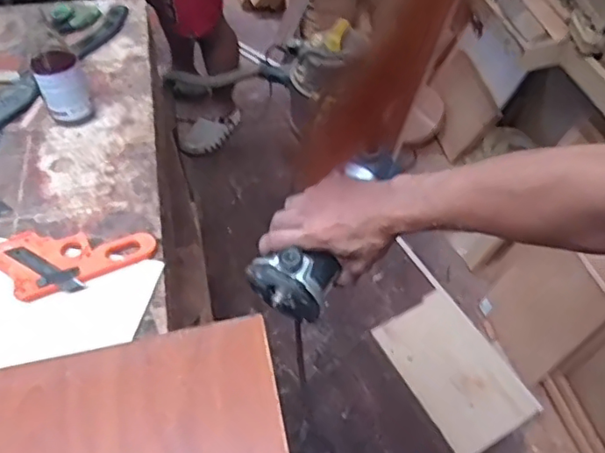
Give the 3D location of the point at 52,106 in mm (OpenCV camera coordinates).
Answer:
(-349, -169, 821)

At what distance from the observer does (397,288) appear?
63.86 inches

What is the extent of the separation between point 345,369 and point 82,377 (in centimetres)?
100.4

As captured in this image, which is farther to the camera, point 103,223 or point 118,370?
point 103,223

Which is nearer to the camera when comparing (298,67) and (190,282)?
(190,282)

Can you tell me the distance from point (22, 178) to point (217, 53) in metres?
1.202

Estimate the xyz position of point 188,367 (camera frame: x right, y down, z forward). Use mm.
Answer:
(-105, 131, 537)

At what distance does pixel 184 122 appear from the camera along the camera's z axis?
206.6 centimetres

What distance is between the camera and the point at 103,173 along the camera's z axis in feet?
2.591

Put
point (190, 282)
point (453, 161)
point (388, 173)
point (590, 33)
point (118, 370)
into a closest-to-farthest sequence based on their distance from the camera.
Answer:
point (118, 370)
point (388, 173)
point (590, 33)
point (190, 282)
point (453, 161)

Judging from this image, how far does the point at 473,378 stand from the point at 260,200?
0.914 meters

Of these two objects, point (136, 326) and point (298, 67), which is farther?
point (298, 67)

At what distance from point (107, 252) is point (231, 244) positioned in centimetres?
124.2

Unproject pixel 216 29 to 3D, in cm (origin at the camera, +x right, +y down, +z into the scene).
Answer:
(-27.0, -62.6, 179.6)

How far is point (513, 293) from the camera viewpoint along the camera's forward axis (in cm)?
148.5

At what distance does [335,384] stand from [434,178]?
3.391 feet

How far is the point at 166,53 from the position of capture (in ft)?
7.010

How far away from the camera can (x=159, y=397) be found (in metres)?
0.527

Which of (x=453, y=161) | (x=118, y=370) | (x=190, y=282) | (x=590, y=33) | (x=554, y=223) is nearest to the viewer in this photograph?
(x=554, y=223)

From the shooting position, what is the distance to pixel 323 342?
1.500 m

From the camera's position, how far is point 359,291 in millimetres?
1606

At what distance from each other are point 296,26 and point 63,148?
185.3cm

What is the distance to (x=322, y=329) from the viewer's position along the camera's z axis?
1.518 metres
